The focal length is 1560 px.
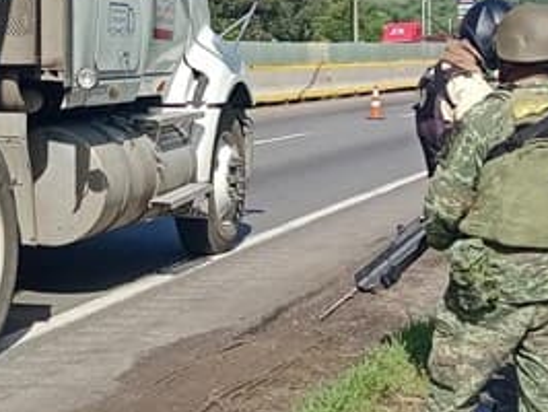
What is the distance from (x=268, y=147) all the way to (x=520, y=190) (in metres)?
17.0

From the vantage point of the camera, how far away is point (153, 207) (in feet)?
33.1

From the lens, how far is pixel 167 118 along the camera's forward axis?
34.7 feet

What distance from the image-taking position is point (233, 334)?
8.50m

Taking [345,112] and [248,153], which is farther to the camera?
[345,112]

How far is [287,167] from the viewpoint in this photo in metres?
18.9

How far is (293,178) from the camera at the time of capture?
17746mm

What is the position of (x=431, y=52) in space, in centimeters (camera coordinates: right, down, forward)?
(523, -511, 5234)

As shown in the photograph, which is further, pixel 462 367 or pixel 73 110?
pixel 73 110

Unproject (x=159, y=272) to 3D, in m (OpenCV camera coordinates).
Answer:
(-0.78, 0.46, 10.71)

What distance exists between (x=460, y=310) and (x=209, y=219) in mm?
6598

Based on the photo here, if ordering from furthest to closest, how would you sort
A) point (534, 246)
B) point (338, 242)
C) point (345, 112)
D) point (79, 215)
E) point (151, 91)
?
point (345, 112) > point (338, 242) > point (151, 91) > point (79, 215) > point (534, 246)

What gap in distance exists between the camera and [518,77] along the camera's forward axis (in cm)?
481

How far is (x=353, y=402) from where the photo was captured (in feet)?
22.0

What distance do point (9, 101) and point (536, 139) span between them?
14.3 feet

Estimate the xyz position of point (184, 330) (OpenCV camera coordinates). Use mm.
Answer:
(-492, 684, 8577)

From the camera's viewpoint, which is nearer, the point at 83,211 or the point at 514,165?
the point at 514,165

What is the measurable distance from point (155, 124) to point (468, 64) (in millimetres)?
3896

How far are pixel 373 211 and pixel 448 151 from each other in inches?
390

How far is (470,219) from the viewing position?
15.7ft

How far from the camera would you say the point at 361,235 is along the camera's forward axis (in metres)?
12.9

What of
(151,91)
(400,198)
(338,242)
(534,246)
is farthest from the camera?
(400,198)

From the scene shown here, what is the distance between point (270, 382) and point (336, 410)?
888mm
